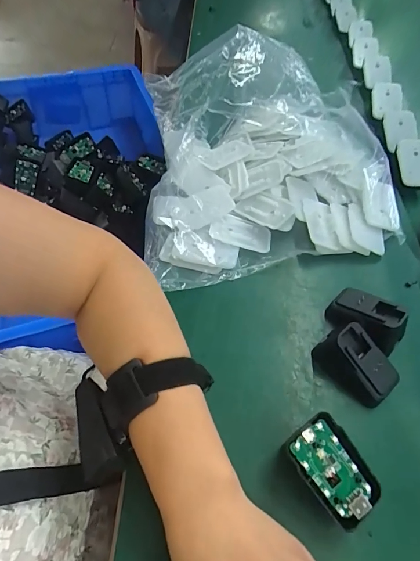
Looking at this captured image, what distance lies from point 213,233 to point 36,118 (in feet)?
2.112

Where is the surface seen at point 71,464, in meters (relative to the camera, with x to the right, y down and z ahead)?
(-0.124, 0.164, 0.317)

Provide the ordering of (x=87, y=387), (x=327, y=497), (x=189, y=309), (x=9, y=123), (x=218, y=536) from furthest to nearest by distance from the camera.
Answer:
(x=9, y=123)
(x=189, y=309)
(x=87, y=387)
(x=327, y=497)
(x=218, y=536)

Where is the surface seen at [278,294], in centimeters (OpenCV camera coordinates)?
(6.8, 1.4, 35.8)

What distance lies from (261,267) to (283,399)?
13.7cm

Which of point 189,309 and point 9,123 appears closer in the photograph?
point 189,309

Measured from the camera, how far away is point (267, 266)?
376mm

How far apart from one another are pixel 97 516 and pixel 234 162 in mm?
395

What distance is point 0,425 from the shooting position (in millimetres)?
294

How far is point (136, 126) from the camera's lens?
864 mm

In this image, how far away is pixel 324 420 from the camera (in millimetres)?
260

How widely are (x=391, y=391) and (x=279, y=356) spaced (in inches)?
3.75

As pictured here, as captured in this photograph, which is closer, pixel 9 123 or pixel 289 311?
pixel 289 311

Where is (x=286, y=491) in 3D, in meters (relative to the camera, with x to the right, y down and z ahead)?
(0.056, 0.156, 0.263)

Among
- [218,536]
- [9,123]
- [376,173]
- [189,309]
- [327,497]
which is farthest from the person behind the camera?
[9,123]

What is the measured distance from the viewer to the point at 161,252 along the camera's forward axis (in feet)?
1.236

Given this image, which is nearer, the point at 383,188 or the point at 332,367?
the point at 332,367

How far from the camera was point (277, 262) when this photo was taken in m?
0.379

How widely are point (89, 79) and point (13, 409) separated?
0.688 metres

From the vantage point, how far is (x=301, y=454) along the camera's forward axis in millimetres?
252

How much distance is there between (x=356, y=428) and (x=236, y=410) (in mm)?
101

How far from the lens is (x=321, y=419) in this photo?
0.260 metres

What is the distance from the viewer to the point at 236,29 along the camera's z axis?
422 mm
